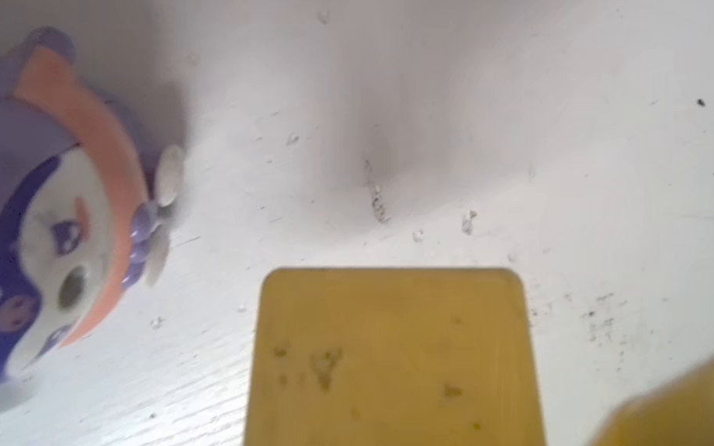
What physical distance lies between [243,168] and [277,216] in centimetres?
1.8

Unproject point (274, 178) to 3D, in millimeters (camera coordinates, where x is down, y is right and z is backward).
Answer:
(-13, -25, -167)

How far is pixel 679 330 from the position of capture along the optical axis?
0.636 ft

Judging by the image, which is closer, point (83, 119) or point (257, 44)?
point (83, 119)

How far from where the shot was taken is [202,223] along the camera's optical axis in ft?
0.560

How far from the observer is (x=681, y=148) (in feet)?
0.560

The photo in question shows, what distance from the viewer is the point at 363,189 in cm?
17.0

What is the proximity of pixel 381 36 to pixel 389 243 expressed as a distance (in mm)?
62

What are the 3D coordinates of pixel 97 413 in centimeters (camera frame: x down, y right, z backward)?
(6.1, -9.0, -19.1)

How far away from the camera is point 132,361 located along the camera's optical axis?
0.607ft

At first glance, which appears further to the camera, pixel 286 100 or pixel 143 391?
pixel 143 391

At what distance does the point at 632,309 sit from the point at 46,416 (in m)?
0.212

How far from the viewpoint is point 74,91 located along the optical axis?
4.87 inches

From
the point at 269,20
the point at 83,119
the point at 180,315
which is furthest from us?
the point at 180,315

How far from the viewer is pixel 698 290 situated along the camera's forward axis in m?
0.189

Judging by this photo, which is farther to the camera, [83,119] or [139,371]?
[139,371]

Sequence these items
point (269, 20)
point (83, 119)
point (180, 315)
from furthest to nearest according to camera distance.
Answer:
point (180, 315) → point (269, 20) → point (83, 119)

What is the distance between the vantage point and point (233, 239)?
0.173m

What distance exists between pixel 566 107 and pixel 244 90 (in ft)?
0.334

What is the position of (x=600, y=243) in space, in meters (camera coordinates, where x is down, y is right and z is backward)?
(0.007, 0.087, -0.181)

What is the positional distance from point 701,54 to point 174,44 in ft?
0.541

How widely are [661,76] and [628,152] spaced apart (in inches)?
0.98

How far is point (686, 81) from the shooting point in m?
0.164
